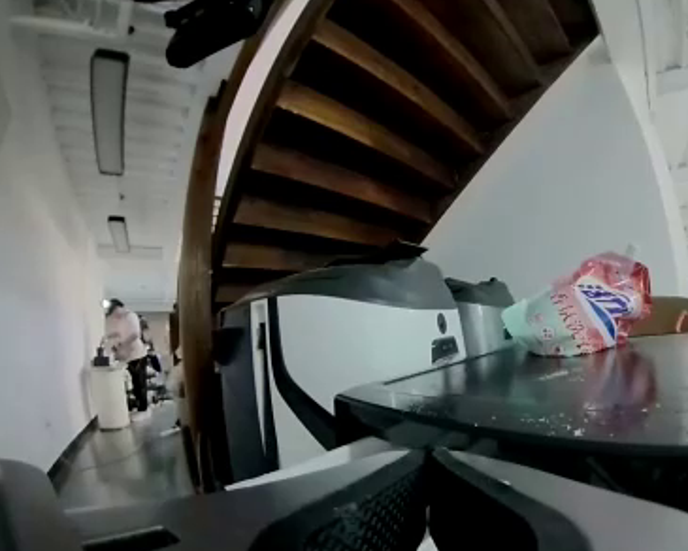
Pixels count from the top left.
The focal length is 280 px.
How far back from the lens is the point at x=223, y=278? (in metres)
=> Somewhere near 1.86 m.
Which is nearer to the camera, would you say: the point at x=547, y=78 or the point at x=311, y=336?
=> The nearer one is the point at x=311, y=336.
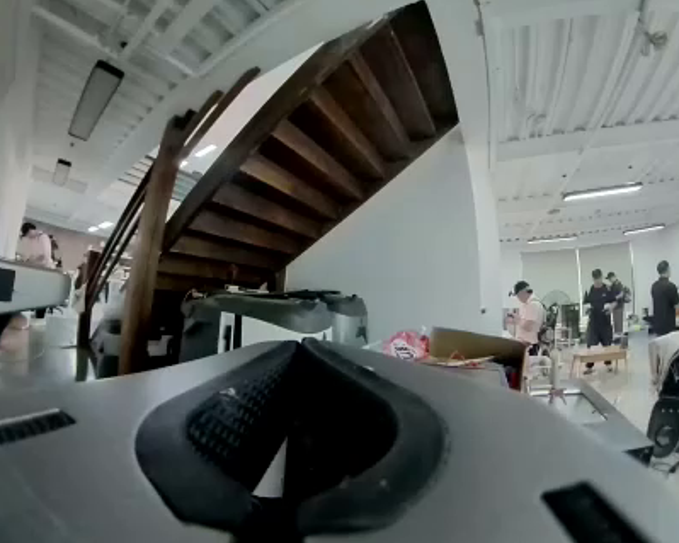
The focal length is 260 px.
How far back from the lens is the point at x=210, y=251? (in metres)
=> Somewhere near 2.07 m.
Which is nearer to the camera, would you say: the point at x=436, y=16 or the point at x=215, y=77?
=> The nearer one is the point at x=436, y=16.
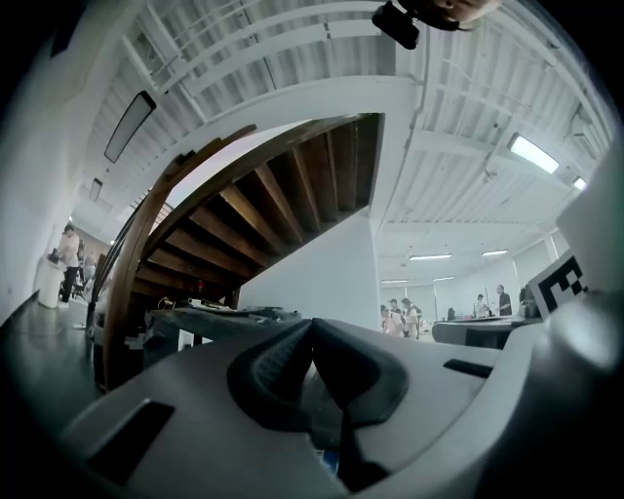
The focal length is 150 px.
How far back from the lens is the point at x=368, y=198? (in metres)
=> Somewhere near 2.08 m.
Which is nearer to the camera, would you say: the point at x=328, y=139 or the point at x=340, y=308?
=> The nearer one is the point at x=328, y=139.
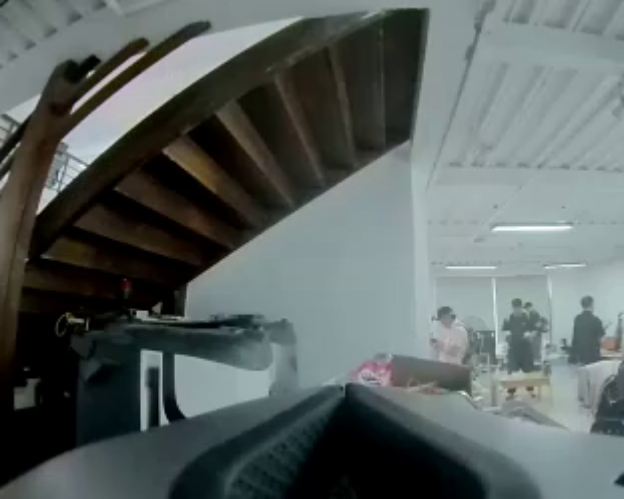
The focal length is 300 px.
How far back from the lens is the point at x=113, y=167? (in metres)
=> Somewhere near 1.28 m.
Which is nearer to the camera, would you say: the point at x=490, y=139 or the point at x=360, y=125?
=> The nearer one is the point at x=360, y=125.
